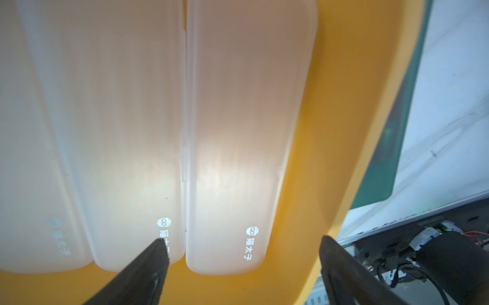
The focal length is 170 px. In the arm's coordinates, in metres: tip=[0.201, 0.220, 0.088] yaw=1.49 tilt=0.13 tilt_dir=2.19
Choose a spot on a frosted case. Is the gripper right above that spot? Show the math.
Frosted case: at (250, 40)
Spot straight below the gripper: (235, 183)
Error right in the picture ≈ 0.009 m
Error up in the picture ≈ 0.101 m
Picture right, in the arm's axes = (cos(yaw), sin(yaw)) = (cos(1.49), sin(1.49)) = (0.081, 0.997)
Picture up, in the arm's axes = (-sin(yaw), cos(yaw)) = (-0.997, 0.081)
Move = error right × picture right + error up × picture up = 0.009 × (0.081, 0.997) + 0.101 × (-0.997, 0.081) = (-0.100, 0.017) m
New position = tip + move = (0.201, 0.220) + (-0.100, 0.017) = (0.101, 0.237) m
Distance to move = √((-0.100)² + 0.017²) = 0.101 m
Lined up (within 0.02 m)? 0.101 ≥ 0.02, so no
